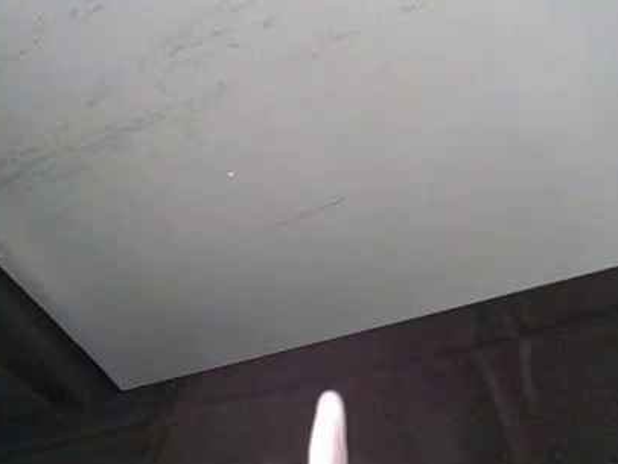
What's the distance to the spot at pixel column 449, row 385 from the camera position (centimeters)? 38.0 cm
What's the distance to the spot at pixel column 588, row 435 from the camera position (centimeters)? 31.4 cm
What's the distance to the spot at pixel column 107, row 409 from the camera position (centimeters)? 53.3 cm
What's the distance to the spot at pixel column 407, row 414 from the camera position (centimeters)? 37.9 cm
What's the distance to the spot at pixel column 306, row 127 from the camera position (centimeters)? 70.1 cm
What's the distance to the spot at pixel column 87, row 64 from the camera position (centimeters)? 68.6 cm
